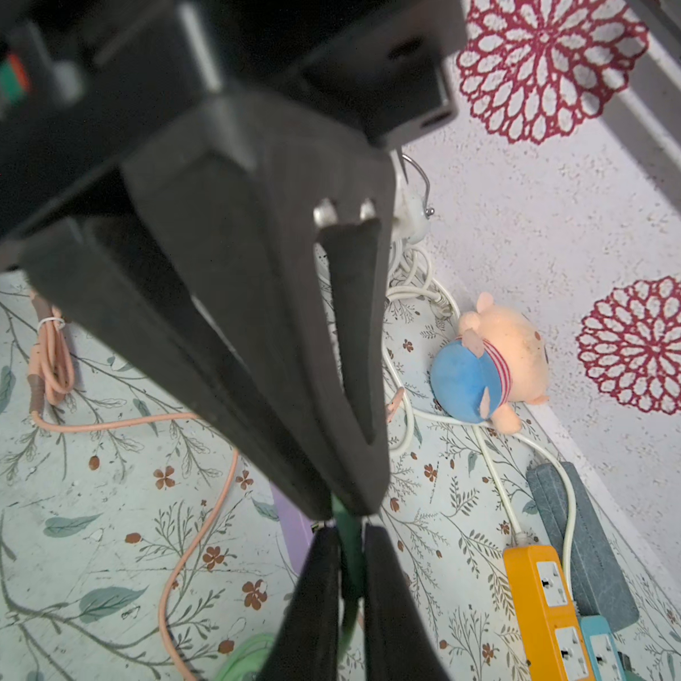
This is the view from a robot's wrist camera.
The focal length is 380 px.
Q1. After going 7.5 cm forward, am I still short of the purple power strip @ x=297, y=530? True or false?
A1. true

Q2. Sideways, where's the purple power strip @ x=297, y=530 compared to the fingertips? I need it in centimeters.
A2. left: 4

